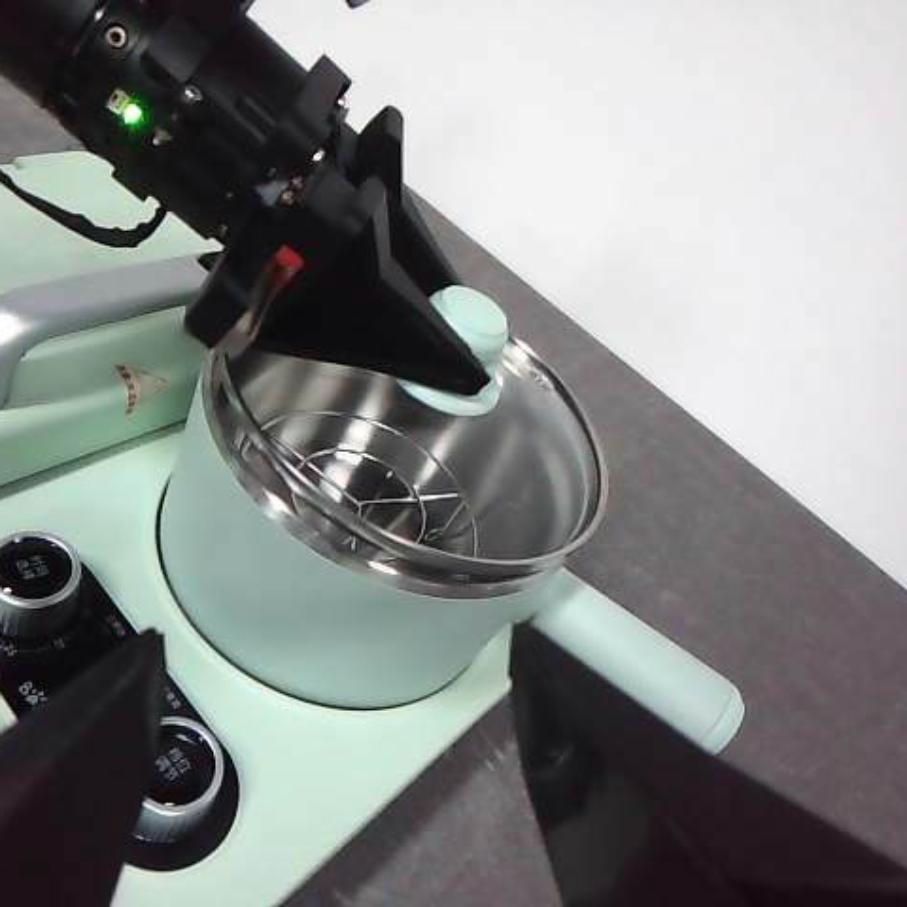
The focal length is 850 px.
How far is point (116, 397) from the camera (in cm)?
35.4
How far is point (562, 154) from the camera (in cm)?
67.5
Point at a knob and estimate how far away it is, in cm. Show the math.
Pixel: (29, 584)
Edges: (23, 640), (36, 533)
Apparent size = sqrt((36 - 23)^2 + (640 - 533)^2) = 108 px
Actual size: about 3.7 cm
Depth = focal length * actual size / apparent size = 850 * 3.7 / 108 = 29.1 cm
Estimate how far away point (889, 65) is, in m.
0.52
